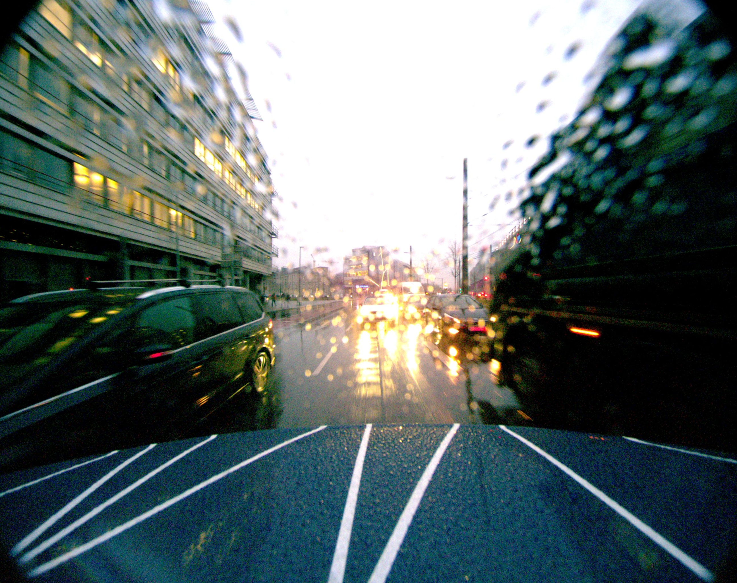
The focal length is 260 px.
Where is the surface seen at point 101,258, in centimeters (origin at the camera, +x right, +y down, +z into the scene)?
(-1390, -188, 1341)

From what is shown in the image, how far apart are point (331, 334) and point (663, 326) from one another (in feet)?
32.9

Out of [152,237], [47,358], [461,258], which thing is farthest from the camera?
[461,258]

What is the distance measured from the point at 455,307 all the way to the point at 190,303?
8.90 metres

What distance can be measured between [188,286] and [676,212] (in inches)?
956

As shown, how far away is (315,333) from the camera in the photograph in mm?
11169

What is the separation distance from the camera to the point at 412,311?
1444 cm

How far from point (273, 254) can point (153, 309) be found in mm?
45449

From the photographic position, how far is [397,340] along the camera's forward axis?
892 centimetres

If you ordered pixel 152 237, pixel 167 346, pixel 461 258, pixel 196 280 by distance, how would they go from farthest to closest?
pixel 196 280
pixel 461 258
pixel 152 237
pixel 167 346

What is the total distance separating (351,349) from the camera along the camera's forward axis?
7.95m

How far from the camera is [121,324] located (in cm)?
223

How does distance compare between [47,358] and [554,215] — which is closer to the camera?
[554,215]

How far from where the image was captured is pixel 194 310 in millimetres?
3041

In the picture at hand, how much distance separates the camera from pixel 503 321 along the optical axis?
134 inches

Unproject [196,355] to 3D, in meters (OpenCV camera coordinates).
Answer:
(-1.87, 0.66, 2.80)

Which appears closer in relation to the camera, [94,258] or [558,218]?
[558,218]

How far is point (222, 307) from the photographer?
353cm

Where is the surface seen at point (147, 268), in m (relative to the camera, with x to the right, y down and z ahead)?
(-14.21, -1.63, 16.50)

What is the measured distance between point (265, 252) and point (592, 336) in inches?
1543

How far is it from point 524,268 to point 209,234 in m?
25.0

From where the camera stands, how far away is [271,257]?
4482cm

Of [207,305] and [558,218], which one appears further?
[207,305]
